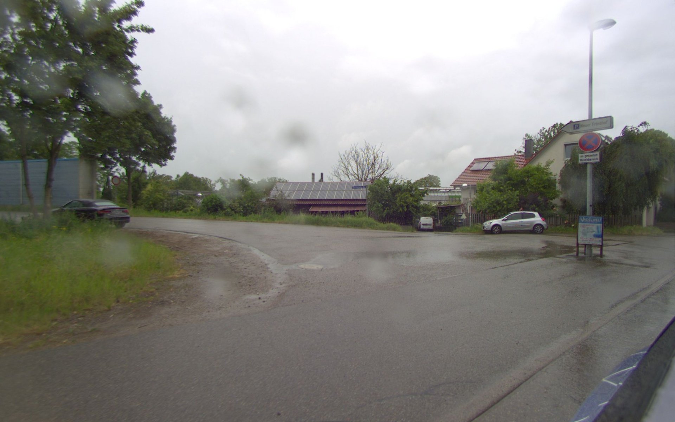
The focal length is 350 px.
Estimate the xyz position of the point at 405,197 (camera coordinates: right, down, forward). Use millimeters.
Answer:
(5776, -718, 27652)

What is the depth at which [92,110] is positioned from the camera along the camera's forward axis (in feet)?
36.8

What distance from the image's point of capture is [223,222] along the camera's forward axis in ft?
69.2

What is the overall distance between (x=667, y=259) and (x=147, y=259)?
13835 millimetres

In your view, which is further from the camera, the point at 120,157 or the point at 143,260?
the point at 120,157

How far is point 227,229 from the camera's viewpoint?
17.1 metres

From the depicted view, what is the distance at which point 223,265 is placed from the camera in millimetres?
8112

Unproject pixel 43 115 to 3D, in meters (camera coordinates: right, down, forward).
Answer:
(-8.28, -2.52, 9.99)

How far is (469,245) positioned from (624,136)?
1905cm

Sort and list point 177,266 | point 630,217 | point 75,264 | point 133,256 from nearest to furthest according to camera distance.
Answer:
1. point 75,264
2. point 133,256
3. point 177,266
4. point 630,217

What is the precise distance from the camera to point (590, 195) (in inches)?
980

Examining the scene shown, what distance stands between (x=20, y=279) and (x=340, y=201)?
91.7 ft

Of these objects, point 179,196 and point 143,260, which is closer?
point 143,260

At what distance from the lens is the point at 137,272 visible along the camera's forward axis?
6.65 meters

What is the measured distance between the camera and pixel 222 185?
33842mm

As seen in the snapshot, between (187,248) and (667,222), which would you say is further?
(667,222)

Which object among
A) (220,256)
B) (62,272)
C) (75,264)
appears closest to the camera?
(62,272)

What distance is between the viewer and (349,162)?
39.8 meters

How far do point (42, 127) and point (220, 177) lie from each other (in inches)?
917

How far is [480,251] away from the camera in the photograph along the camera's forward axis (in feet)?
37.1

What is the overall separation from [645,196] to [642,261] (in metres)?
18.7

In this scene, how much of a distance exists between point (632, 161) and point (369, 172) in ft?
74.2

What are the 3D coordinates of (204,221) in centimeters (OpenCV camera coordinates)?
(-792, 86, 2145)
